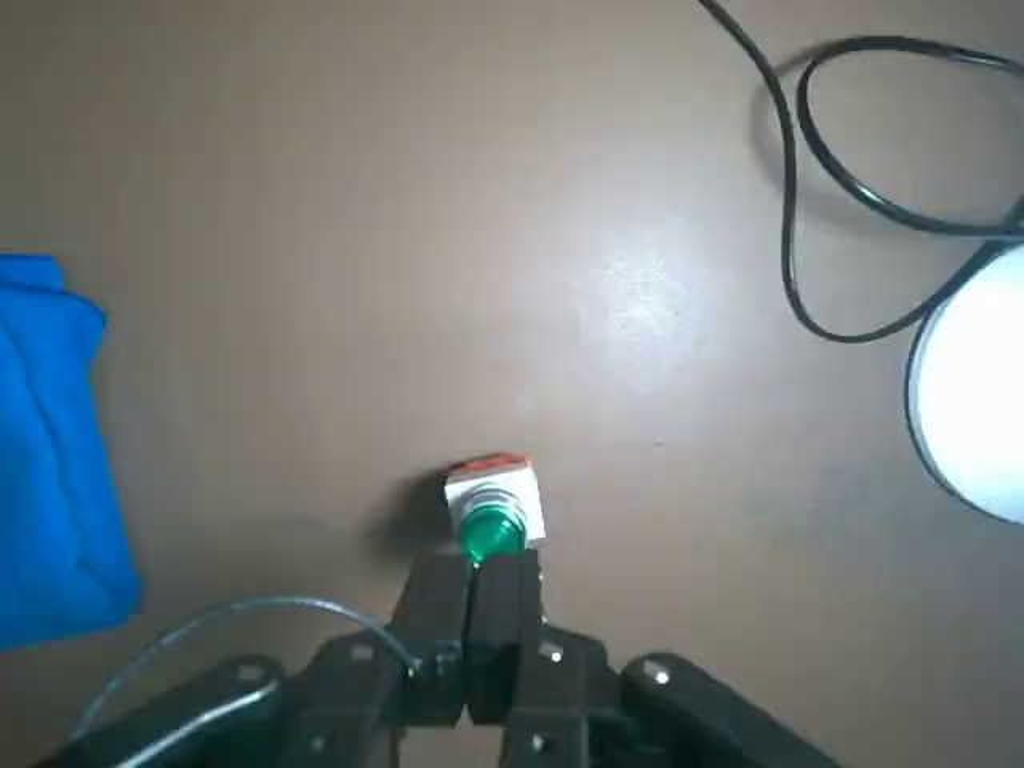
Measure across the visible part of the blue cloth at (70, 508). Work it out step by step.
Physical span ≈ 15.6 cm
Endpoints: (70, 293), (70, 632)
Span in the image = 632 - 293 = 339 px
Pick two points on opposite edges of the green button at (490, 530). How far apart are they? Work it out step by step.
Physical span ≈ 2.3 cm
Endpoints: (459, 538), (521, 523)
Span in the image = √((521 - 459)² + (538 - 523)²) = 64 px
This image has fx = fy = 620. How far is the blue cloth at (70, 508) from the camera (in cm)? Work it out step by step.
Distance from the camera = focal length · physical span / span in the image = 620 · 15.6 / 339 = 28.5 cm
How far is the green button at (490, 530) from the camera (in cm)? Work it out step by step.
Distance from the camera = focal length · physical span / span in the image = 620 · 2.3 / 64 = 22.3 cm
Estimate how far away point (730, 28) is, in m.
0.27
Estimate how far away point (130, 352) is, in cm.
28.8
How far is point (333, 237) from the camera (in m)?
0.28
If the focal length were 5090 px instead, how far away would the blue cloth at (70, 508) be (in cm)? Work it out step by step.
Distance from the camera = focal length · physical span / span in the image = 5090 · 15.6 / 339 = 234.2 cm
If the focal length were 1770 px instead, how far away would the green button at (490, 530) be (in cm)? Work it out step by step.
Distance from the camera = focal length · physical span / span in the image = 1770 · 2.3 / 64 = 63.6 cm
